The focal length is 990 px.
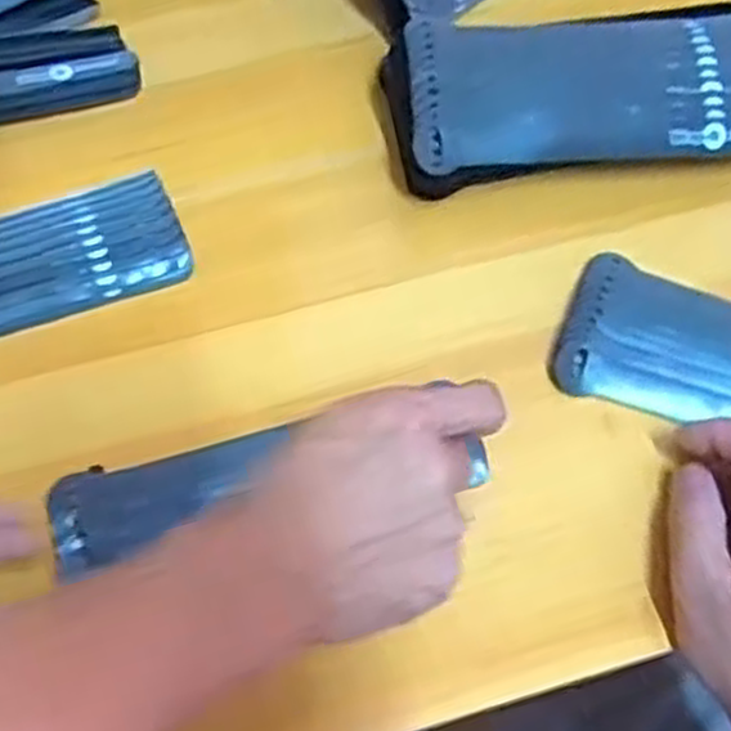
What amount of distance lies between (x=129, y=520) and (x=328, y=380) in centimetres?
12.7

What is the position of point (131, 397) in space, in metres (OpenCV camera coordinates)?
(-0.122, 0.017, 0.507)

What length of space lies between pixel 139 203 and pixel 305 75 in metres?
0.178

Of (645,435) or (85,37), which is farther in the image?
(85,37)

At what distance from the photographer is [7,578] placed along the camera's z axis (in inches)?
16.46

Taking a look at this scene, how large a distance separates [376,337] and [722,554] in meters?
0.196

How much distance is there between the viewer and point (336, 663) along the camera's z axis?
0.471 meters

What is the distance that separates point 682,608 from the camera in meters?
0.424

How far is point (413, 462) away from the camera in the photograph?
0.365 metres

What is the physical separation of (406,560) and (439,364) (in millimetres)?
164

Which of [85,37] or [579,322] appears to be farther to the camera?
[85,37]

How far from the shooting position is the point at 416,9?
0.553m

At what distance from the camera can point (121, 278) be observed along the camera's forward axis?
0.496 metres

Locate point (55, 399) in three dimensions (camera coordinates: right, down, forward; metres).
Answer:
(-0.160, 0.018, 0.501)

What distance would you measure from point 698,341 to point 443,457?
19.2 centimetres

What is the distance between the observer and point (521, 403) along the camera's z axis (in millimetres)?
498

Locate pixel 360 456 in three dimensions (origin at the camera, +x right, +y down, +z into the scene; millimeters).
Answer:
(-2, 33, 356)

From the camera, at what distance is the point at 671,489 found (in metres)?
0.462

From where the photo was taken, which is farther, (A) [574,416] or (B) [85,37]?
(B) [85,37]

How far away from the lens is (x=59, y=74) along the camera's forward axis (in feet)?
1.776

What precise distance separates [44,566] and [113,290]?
0.144 meters
